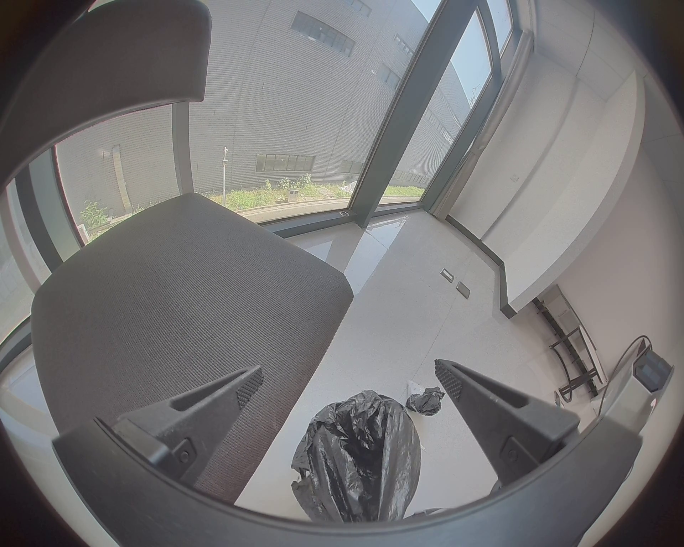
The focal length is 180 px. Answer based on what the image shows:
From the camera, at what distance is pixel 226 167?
55.1 cm

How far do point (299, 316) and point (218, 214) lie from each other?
0.214m

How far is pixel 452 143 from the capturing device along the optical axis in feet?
5.571

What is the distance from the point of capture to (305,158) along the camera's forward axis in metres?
0.767

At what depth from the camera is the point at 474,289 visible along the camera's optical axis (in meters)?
1.321

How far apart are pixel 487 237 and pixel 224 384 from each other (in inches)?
116.44

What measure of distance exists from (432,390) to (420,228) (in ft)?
5.126

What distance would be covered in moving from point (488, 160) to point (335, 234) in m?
2.312

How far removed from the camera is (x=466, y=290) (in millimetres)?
1248

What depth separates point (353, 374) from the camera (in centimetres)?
59.4

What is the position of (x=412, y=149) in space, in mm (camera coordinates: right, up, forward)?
(558, 1014, 1268)

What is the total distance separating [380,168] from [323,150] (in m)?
0.407

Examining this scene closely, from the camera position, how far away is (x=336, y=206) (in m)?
1.201

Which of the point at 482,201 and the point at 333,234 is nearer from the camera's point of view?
the point at 333,234

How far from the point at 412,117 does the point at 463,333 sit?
1.257m

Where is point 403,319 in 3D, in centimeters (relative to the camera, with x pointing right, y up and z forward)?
(28.5, -21.5, 84.3)

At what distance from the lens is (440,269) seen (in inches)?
51.74

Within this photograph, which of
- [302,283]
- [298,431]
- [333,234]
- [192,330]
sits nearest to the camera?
[192,330]

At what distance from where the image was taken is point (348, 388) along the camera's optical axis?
1.820 feet

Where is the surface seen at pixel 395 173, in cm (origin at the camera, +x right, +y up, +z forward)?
(43.7, 83.3, 138.2)

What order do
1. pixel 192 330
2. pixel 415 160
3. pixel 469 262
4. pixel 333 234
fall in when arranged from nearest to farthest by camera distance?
pixel 192 330 < pixel 333 234 < pixel 415 160 < pixel 469 262

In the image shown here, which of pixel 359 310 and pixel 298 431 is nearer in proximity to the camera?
pixel 298 431

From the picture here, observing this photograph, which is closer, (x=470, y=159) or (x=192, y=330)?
(x=192, y=330)
